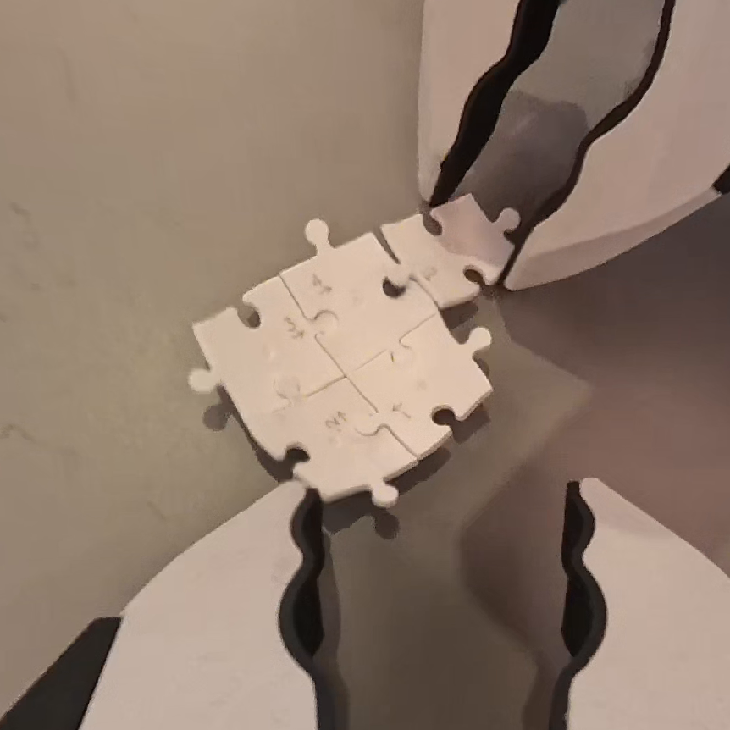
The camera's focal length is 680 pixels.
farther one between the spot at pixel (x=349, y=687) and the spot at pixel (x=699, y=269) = spot at pixel (x=699, y=269)
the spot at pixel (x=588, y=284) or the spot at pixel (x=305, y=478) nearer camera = spot at pixel (x=305, y=478)
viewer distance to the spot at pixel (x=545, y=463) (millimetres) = 167
